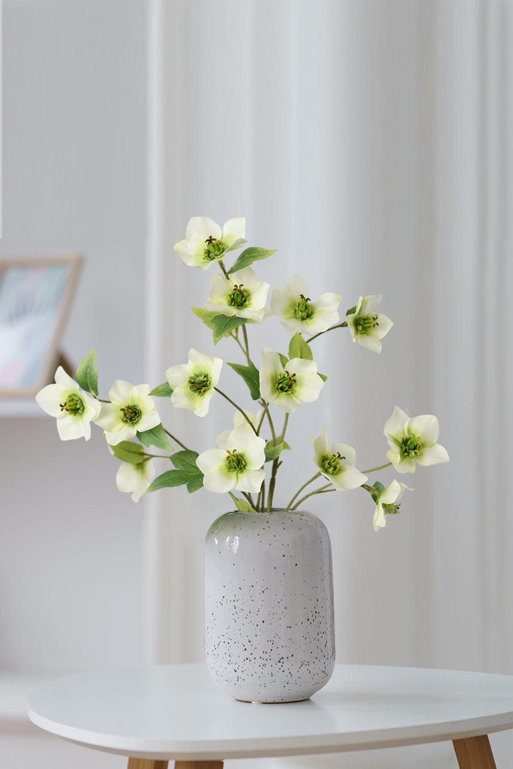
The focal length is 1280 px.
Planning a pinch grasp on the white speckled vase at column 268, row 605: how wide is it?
Around 13cm, I'd say.
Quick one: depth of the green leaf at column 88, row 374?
About 131cm.
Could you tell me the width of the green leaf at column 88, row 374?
Maybe 2cm.
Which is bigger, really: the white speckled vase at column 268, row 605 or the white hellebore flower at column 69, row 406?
The bigger one is the white speckled vase.
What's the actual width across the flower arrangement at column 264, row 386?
41cm, roughly.
